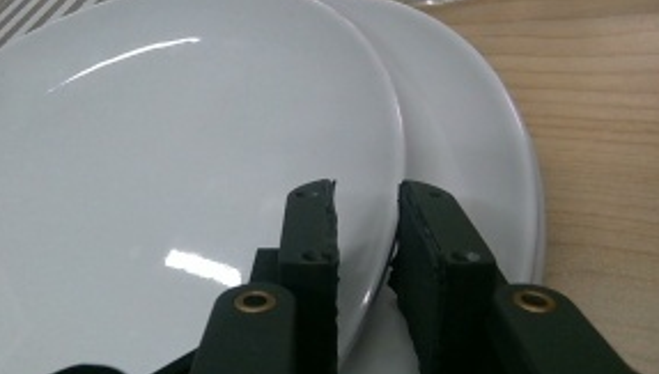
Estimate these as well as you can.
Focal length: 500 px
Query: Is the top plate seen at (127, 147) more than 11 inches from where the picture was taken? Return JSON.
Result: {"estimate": false}
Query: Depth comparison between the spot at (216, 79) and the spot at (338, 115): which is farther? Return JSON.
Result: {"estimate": "spot at (216, 79)"}
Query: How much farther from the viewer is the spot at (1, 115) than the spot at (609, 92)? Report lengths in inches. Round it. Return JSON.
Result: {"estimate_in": 2}
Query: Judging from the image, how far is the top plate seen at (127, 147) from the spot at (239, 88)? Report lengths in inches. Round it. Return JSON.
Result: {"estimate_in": 2}
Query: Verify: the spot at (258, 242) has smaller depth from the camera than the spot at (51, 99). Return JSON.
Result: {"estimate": true}
